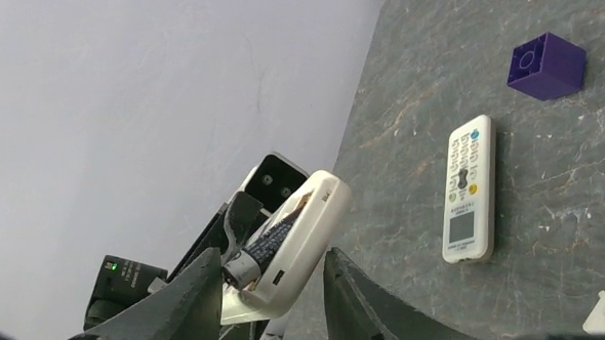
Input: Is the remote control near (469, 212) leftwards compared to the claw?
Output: no
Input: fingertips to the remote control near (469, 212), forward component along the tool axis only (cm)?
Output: 14.9
